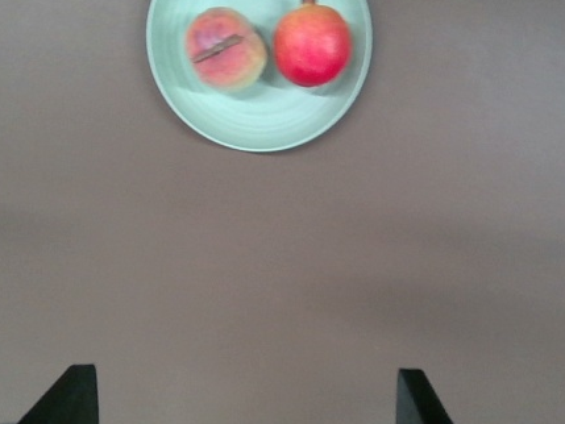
To line the gripper up with the fruit located at (312, 37), it needs to move 3.9 cm to the right.
To be level with the fruit located at (312, 37), the gripper must still advance 32.5 cm.
In the gripper frame, the vertical correction needed to align with the fruit located at (312, 37) is 16.7 cm up.
